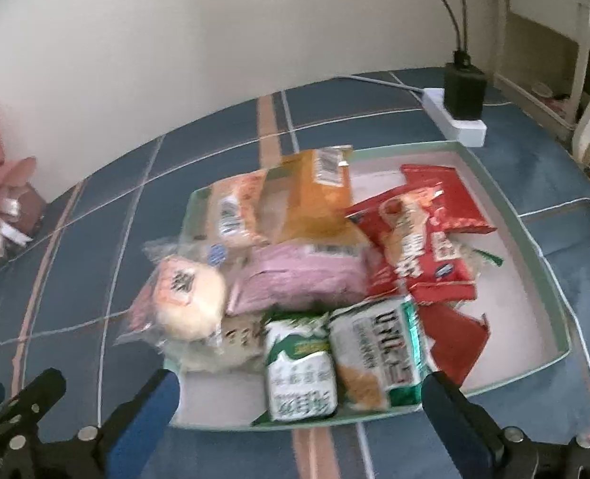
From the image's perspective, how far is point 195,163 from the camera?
394 millimetres

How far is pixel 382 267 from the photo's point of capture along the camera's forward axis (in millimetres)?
170

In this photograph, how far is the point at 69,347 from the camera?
0.25 metres

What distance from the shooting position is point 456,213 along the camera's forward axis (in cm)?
20.5

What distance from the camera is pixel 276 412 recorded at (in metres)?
0.14

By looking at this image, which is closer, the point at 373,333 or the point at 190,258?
the point at 373,333

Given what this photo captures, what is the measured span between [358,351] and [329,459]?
8.0cm

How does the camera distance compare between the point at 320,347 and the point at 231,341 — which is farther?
the point at 231,341

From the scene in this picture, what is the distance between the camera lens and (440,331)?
6.03 inches

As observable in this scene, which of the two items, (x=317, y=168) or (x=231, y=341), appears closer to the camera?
(x=231, y=341)

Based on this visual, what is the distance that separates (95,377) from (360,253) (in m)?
0.28

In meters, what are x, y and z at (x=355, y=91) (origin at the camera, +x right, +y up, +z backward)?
(0.096, 0.247, -0.431)

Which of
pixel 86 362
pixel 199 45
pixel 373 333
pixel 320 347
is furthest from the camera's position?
pixel 199 45

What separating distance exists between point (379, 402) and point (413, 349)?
3.8 centimetres

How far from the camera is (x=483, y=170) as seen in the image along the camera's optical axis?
0.23 meters

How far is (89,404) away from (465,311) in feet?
1.15

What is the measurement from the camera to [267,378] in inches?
6.08

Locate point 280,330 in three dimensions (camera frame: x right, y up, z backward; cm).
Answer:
(-0.9, -5.4, -16.7)

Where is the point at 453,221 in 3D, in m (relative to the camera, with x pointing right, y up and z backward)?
(0.120, 0.017, -0.199)

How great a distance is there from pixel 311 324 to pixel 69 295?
342 mm

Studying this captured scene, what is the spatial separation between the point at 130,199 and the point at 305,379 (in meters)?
0.38

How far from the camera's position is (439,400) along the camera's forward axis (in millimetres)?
78

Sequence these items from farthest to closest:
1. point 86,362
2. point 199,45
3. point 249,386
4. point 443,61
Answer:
point 443,61 → point 199,45 → point 86,362 → point 249,386
